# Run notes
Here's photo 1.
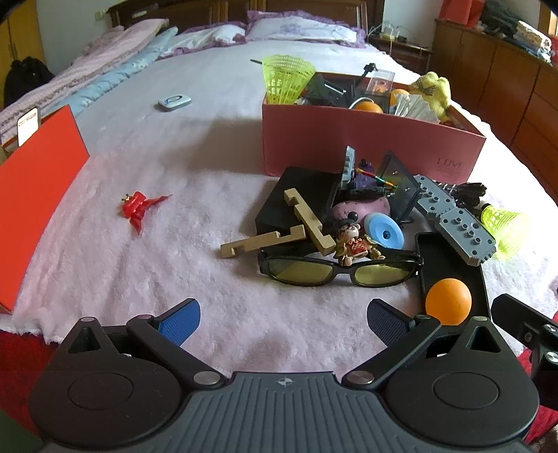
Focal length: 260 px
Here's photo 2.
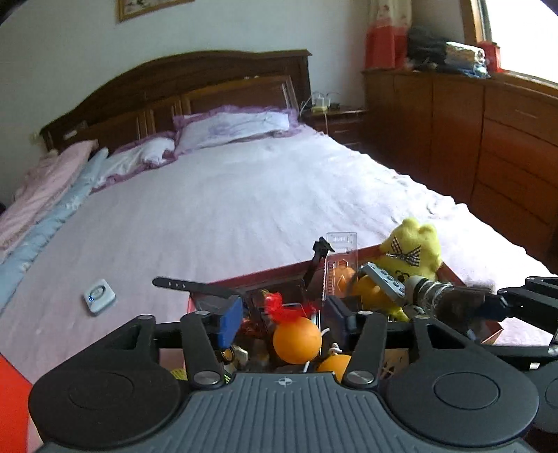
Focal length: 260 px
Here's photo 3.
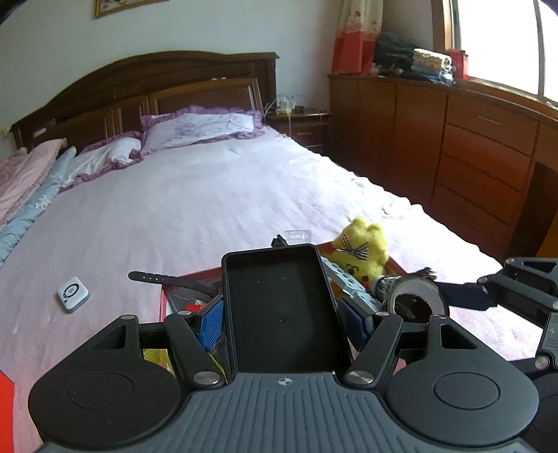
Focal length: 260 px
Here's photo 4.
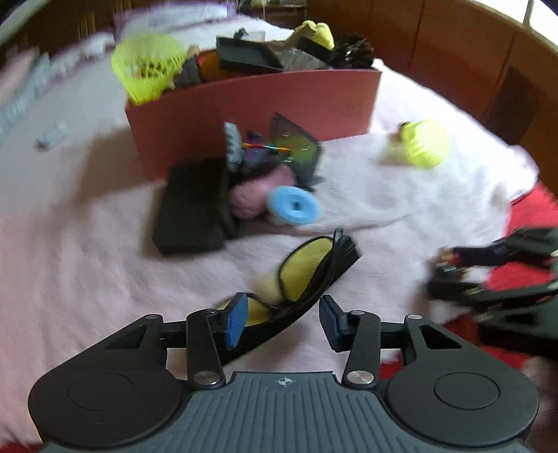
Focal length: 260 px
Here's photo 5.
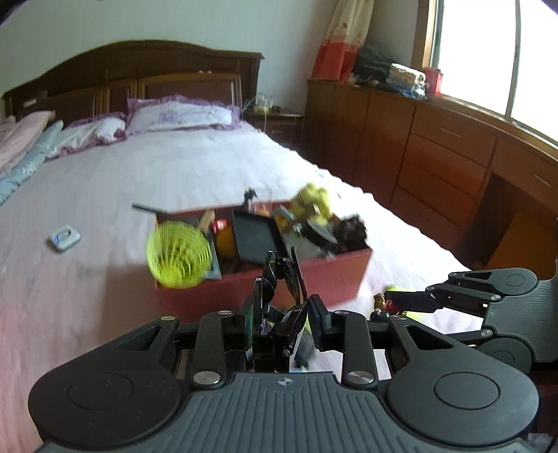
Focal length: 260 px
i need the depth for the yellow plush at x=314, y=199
16 inches
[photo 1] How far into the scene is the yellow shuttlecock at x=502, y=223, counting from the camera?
9 inches
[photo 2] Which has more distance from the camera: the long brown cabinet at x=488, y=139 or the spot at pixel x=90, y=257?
the long brown cabinet at x=488, y=139
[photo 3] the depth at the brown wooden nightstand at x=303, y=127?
63 inches
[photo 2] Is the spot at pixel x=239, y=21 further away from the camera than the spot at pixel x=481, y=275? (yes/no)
yes
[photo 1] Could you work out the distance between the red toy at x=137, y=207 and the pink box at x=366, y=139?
11 inches
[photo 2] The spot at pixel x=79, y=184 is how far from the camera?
40 inches
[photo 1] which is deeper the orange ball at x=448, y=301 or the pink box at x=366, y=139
the pink box
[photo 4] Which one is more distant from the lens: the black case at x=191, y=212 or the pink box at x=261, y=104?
the pink box
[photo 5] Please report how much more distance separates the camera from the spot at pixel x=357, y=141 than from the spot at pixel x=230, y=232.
52 inches
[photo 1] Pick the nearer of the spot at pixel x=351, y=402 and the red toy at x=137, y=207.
the spot at pixel x=351, y=402
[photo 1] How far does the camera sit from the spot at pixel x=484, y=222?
10 inches
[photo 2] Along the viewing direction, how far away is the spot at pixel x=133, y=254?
20 inches
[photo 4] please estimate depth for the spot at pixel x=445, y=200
10 inches
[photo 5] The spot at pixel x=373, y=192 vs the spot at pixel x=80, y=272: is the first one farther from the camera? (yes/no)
yes
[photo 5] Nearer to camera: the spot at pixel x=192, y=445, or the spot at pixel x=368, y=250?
the spot at pixel x=192, y=445
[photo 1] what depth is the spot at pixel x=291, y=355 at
7 inches
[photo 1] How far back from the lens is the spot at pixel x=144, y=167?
13 inches
